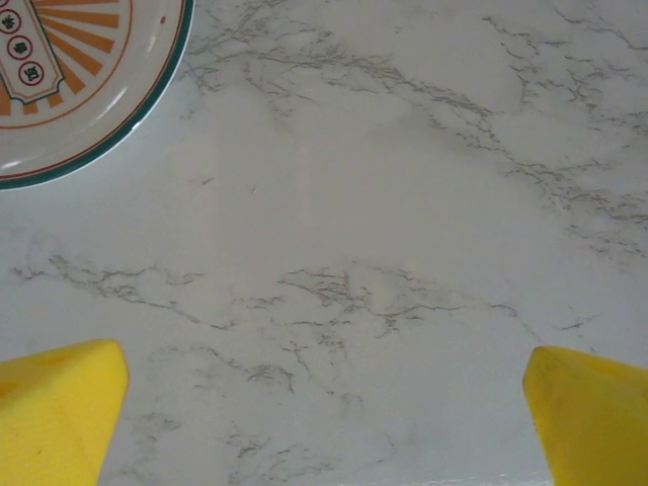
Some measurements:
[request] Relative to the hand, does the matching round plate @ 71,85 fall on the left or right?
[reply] Hmm, left.
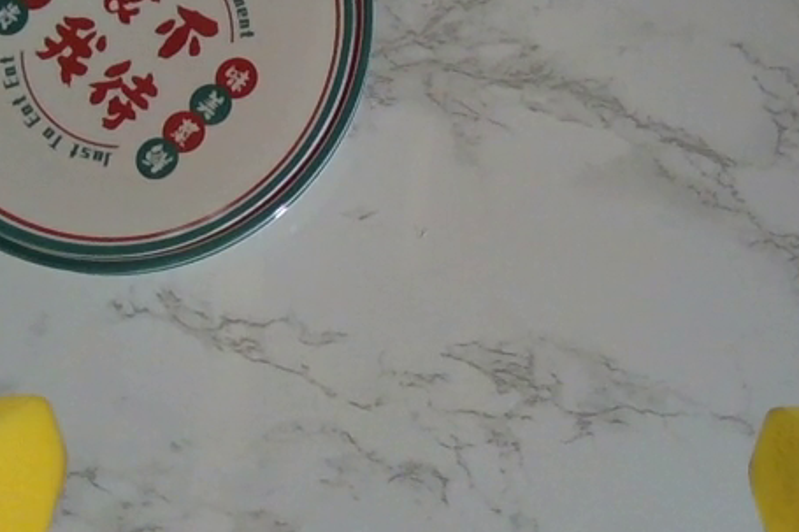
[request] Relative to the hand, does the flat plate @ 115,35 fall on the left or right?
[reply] Hmm, left.
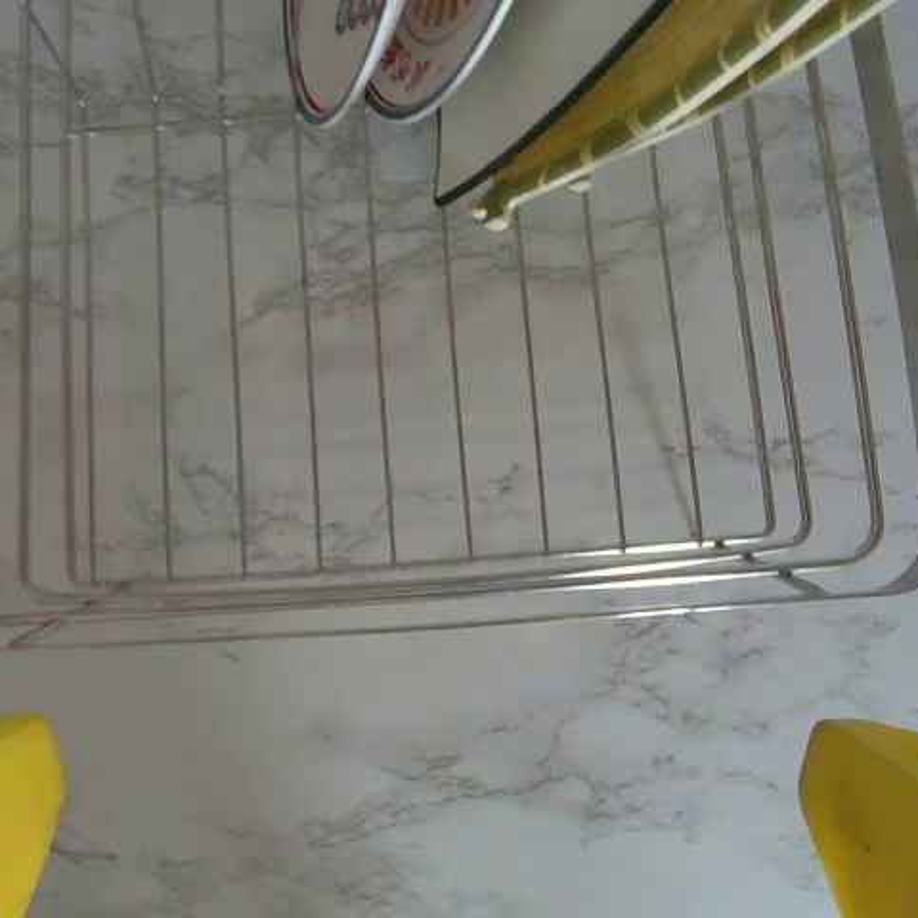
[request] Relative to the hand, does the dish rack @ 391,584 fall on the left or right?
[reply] Hmm, left.
